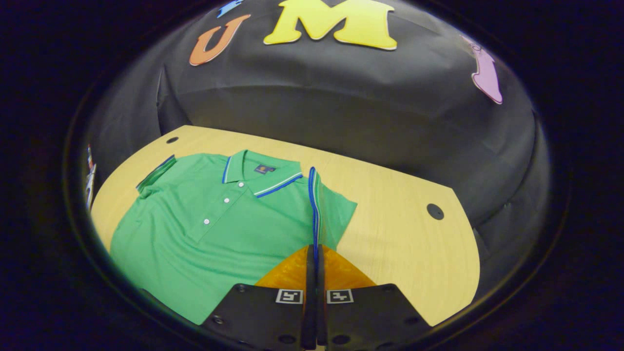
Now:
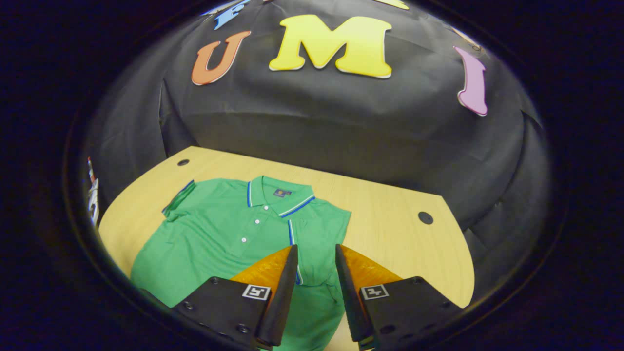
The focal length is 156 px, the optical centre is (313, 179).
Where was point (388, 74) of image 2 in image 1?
[393, 46]
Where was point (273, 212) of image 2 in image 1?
[248, 190]
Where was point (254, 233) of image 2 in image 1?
[220, 214]
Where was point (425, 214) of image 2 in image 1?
[435, 207]
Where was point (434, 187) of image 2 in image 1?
[444, 177]
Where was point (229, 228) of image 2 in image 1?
[195, 207]
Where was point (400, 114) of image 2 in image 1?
[408, 87]
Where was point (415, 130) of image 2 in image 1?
[425, 108]
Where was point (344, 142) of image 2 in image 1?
[343, 115]
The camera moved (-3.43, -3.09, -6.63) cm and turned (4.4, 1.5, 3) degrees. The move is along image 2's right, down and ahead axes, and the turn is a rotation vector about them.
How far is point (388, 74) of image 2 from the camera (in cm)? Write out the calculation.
In image 1: (393, 46)
Lens distortion: too large to triangulate
Depth by eye ≈ 28.4 cm
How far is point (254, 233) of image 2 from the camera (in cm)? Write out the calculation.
In image 1: (220, 214)
Lens distortion: too large to triangulate
Depth by eye ≈ 25.9 cm
